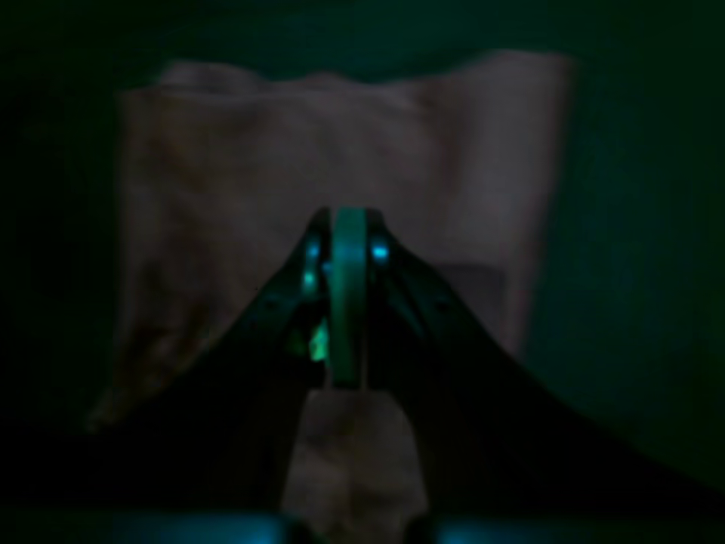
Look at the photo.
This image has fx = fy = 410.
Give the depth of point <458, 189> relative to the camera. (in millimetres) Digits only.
169
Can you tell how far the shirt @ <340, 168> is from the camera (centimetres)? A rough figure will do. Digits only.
18
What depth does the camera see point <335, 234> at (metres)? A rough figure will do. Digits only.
0.09
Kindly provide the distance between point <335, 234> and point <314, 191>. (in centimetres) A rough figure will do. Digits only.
10
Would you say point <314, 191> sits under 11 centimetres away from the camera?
No
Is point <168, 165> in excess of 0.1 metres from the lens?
Yes
